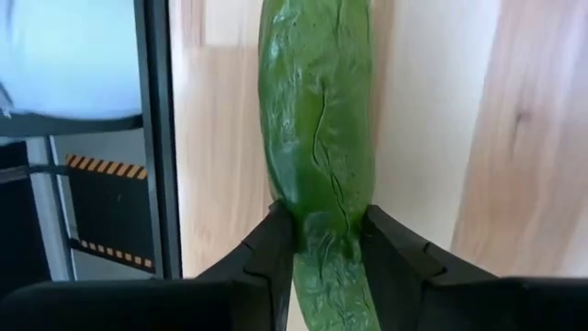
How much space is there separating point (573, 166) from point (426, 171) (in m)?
0.05

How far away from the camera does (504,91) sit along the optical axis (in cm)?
10.3

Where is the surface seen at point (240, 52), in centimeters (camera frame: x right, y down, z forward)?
(-2.6, -5.2, 13.4)

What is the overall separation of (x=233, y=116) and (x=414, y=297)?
110mm

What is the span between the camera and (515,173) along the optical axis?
10.7cm

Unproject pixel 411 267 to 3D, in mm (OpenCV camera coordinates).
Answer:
(24, 21, 62)

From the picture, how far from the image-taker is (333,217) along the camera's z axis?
3.72 inches

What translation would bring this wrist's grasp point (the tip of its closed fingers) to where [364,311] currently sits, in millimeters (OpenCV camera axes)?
(12, 32, -6)

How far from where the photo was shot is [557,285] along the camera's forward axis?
0.114ft

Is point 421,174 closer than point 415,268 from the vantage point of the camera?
No

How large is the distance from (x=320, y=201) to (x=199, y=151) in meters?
0.09

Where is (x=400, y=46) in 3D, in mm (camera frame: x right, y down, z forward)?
(38, -45, 111)

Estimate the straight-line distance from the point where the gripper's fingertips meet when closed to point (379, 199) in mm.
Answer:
30

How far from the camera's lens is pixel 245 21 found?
0.13m

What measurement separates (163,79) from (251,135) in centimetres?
5.5

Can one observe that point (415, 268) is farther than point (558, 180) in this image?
No

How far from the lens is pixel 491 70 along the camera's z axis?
103mm

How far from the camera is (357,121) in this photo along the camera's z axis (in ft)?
0.29

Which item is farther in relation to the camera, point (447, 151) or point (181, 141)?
point (181, 141)

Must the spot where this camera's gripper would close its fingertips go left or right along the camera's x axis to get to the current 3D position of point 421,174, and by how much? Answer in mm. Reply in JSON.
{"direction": "right", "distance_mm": 39}

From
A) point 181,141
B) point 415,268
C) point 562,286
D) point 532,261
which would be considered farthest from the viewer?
point 181,141

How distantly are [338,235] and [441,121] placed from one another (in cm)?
5.9

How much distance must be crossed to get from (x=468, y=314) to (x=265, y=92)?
0.08m

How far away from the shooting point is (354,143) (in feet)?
0.30

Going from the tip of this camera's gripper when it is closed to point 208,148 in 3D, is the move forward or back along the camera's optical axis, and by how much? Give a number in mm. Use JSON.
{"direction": "forward", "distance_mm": 42}

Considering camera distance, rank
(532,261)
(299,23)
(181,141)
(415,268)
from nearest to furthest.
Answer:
(415,268), (299,23), (532,261), (181,141)

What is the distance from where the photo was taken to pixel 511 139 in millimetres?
105
